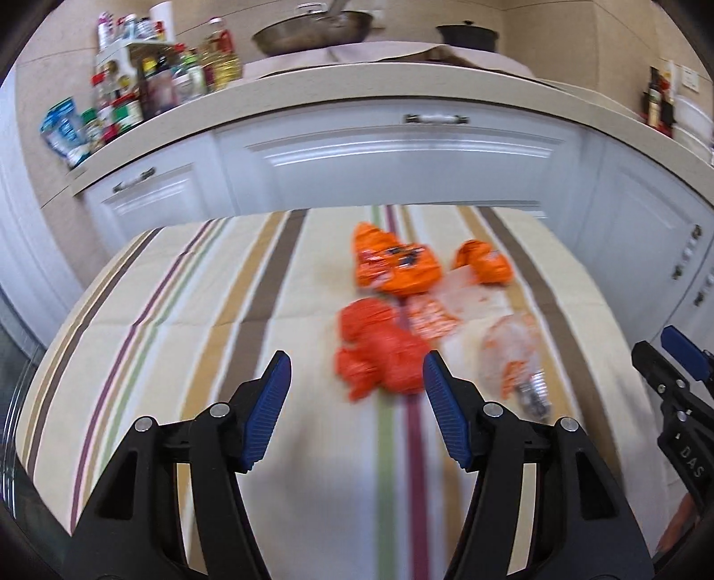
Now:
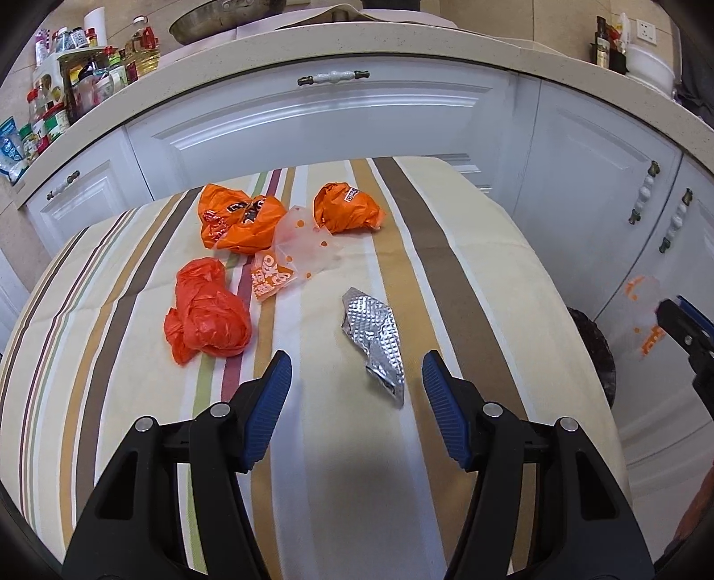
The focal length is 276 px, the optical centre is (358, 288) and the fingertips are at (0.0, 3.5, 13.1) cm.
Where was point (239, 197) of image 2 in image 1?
[393, 240]
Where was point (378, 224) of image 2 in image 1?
[509, 281]
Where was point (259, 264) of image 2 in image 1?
[418, 309]
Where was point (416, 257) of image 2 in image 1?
[539, 313]
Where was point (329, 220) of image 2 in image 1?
[474, 274]
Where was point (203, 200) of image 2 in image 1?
[358, 238]
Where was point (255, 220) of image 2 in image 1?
[414, 267]
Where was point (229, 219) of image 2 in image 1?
[388, 262]
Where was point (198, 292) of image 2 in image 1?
[400, 339]
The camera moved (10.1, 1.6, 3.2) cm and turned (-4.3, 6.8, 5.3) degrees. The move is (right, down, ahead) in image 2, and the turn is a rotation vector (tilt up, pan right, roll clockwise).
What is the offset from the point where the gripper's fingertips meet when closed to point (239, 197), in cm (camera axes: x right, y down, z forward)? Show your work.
Match in image 1: (393, 240)
Lens distortion: too large to triangulate
Depth by eye ≈ 21.5 cm
Right of the camera ≈ -10.3 cm
Down from the camera ≈ -7.9 cm
Offset = (right, down, depth) - fingertips = (-10.3, -7.9, 21.5) - (0.0, 3.5, 13.1) = (-10.3, -11.4, 8.4) cm
Between the fingers? no
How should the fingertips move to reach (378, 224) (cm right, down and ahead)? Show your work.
Match in image 1: (509, 281)
Lens distortion: too large to triangulate
Depth by eye ≈ 22.5 cm
Right of the camera = (x - centre x) * depth / focal length = (378 - 358) * 22.5 / 276 = 1.6 cm
Down from the camera = (y - centre y) * depth / focal length = (224 - 288) * 22.5 / 276 = -5.2 cm
Offset = (right, down, depth) - fingertips = (1.6, -5.2, 22.5) - (0.0, 3.5, 13.1) = (1.6, -8.7, 9.4) cm
Between the fingers? no
